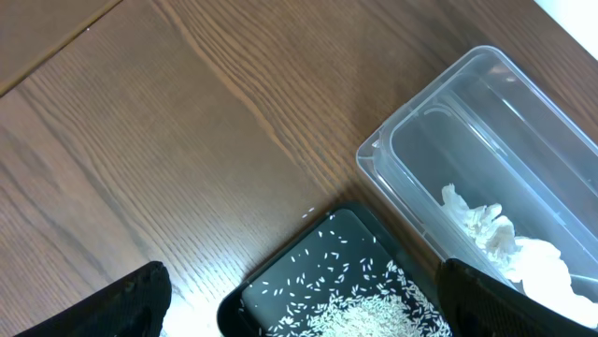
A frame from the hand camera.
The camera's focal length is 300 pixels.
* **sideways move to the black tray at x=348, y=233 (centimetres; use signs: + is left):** -5.3
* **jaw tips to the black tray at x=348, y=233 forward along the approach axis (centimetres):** 19.9
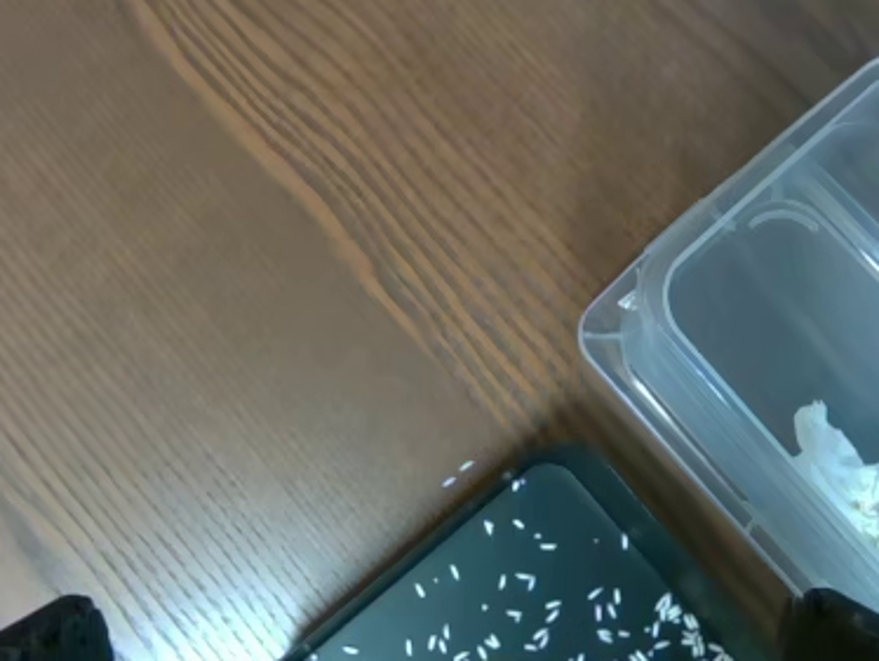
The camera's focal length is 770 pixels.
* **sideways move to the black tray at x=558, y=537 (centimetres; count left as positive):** -5.3
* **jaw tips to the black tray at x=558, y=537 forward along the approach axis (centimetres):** 19.6
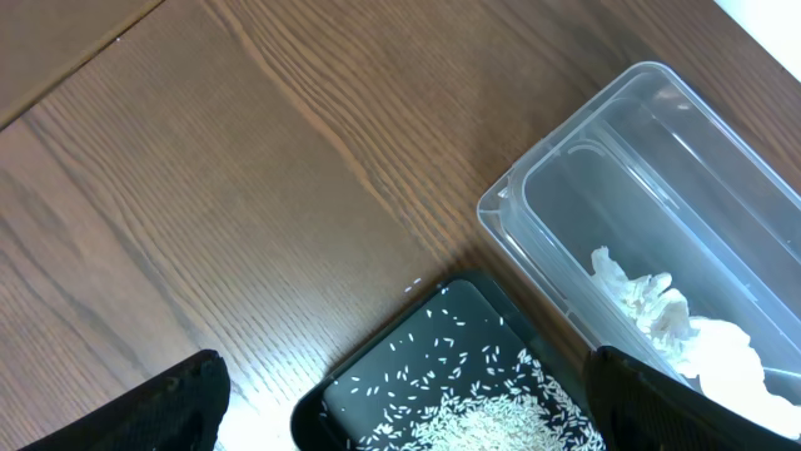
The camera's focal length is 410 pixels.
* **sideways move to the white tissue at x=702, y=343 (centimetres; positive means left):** -22.2
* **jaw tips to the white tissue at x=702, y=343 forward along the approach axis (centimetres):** 15.9
